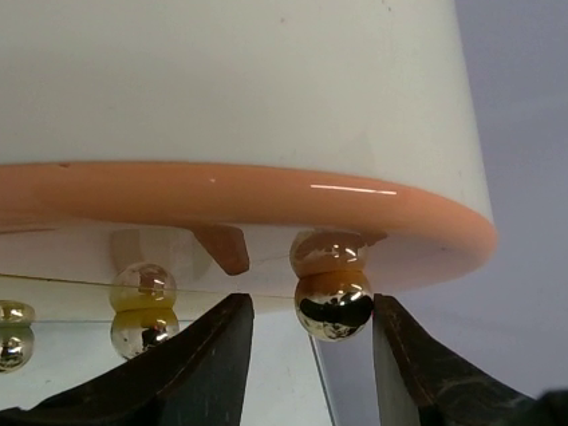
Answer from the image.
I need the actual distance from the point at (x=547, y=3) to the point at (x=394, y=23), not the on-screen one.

0.431 meters

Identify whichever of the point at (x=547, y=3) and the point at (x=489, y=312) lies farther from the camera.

the point at (x=489, y=312)

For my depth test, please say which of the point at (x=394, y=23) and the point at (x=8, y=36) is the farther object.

the point at (x=394, y=23)

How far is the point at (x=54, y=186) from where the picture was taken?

0.078 meters

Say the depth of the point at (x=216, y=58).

0.087 meters

